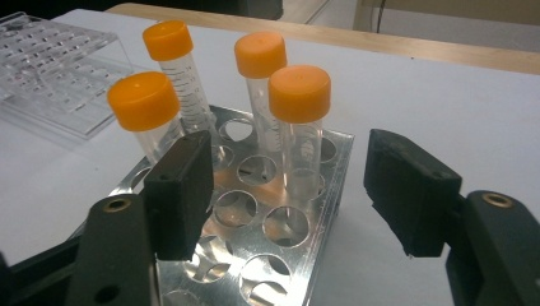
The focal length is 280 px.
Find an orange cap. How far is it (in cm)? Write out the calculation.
Pixel: (142, 96)
Endpoints: (115, 113), (172, 89)
Apparent span = √((172 - 115)² + (113 - 89)²) = 62 px
True span ≈ 1.9 cm
Depth = focal length · true span / apparent span = 280 · 1.9 / 62 = 8.6 cm
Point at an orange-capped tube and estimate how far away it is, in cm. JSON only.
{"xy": [298, 83], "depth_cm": 9.1}
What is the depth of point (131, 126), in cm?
8.9
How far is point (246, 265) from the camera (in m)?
0.105
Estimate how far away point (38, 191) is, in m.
0.229
